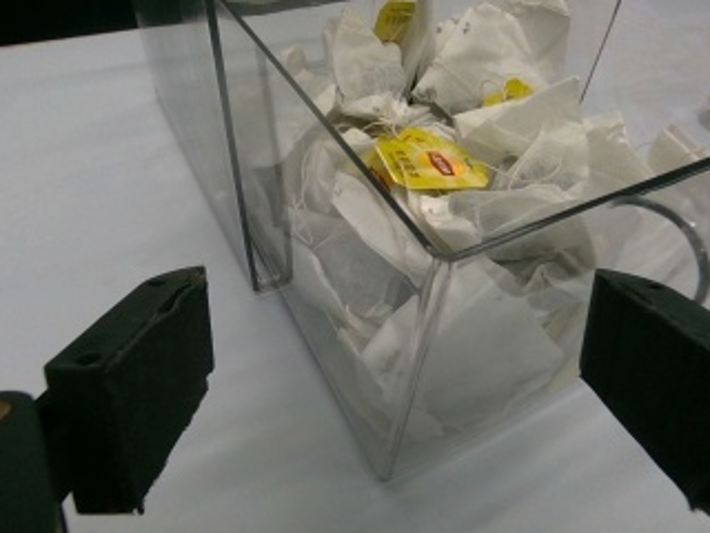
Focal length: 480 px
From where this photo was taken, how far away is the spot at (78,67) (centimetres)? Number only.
32.9

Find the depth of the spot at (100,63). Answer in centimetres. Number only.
33.6

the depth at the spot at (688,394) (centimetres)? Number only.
7.0

